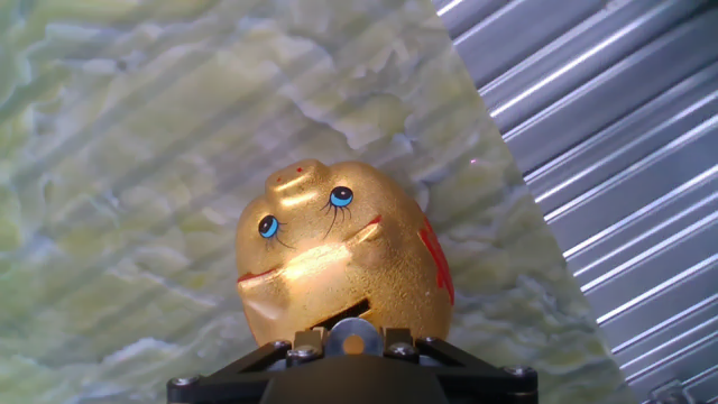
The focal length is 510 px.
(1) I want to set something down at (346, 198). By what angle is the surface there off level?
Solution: 65 deg
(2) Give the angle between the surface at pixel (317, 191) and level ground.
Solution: 43 deg
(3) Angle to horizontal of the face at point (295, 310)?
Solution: 16 deg
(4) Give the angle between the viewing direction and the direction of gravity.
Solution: 24 deg
